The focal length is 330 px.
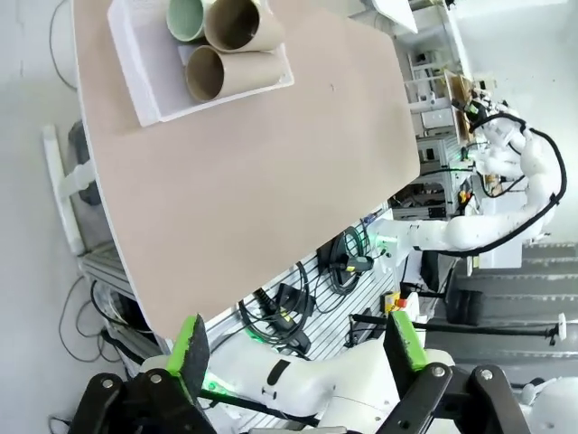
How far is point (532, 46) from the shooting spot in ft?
11.72

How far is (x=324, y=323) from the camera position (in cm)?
98.1

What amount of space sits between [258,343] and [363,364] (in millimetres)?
265

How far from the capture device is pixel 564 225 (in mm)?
4097

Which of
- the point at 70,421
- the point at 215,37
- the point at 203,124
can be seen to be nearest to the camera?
the point at 215,37

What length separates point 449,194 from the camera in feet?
8.00

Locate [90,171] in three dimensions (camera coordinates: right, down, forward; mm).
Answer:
(-467, -119, 672)

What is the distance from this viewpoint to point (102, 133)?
1.240 ft

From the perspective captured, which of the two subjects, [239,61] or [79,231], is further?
[79,231]

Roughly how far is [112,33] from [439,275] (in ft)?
9.20

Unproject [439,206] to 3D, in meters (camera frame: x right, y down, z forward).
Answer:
(1.341, -0.135, 2.694)

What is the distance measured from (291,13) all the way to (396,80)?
61.1 centimetres

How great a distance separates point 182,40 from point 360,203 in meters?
0.60

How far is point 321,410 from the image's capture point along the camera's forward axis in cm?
52.7

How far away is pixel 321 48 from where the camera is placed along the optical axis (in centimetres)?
74.8

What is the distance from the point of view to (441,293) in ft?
8.68

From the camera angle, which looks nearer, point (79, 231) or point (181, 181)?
point (181, 181)

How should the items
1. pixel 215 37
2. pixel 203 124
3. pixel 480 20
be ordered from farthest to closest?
pixel 480 20 > pixel 203 124 > pixel 215 37

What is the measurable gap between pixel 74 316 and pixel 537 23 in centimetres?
627.3

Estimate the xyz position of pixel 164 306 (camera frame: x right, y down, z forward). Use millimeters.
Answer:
(-181, 123, 447)

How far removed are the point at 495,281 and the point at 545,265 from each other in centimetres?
92.5

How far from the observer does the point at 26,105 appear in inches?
35.50
